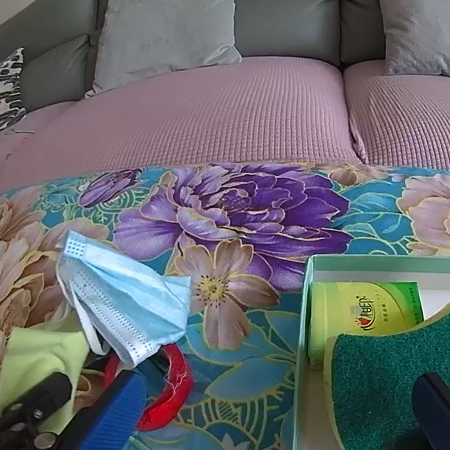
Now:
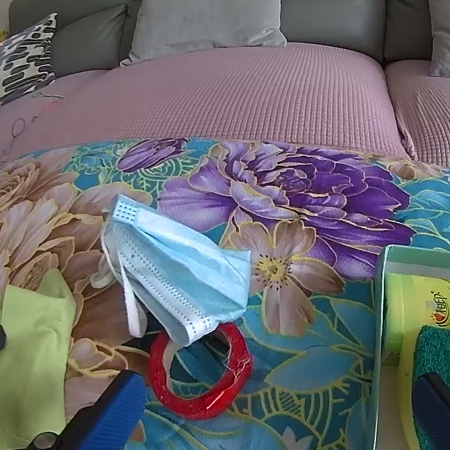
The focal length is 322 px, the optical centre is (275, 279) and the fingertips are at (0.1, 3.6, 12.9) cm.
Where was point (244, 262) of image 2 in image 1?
[183, 287]
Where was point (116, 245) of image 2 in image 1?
[69, 276]
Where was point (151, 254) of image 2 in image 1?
[101, 284]
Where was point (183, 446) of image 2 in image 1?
out of view
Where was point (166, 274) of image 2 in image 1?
[115, 301]
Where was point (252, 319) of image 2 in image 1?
[194, 336]
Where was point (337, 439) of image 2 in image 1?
[272, 444]
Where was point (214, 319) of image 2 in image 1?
[155, 343]
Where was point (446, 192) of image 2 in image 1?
[388, 193]
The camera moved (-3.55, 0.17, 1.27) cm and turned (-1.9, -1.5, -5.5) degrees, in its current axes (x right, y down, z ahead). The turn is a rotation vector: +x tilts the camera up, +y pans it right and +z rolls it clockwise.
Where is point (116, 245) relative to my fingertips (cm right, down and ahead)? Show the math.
Same point in image 1: (69, 276)
Lens distortion: too large to triangulate
Estimated depth ~ 14.8 cm
Right of the camera ~ -8.1 cm
Down from the camera ~ -1.7 cm
Offset = (right, down, depth) - fingertips = (-8.1, -1.7, 14.8) - (0.1, 3.6, 12.9) = (-8.2, -5.3, 1.9) cm
Between the fingers? no
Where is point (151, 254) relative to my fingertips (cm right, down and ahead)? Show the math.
Same point in image 1: (101, 284)
Lens distortion: too large to triangulate
Estimated depth ~ 14.9 cm
Right of the camera ~ -6.1 cm
Down from the camera ~ -1.2 cm
Offset = (right, down, depth) - fingertips = (-6.1, -1.2, 14.9) - (0.1, 3.6, 12.9) = (-6.2, -4.8, 2.0) cm
Between the fingers? no
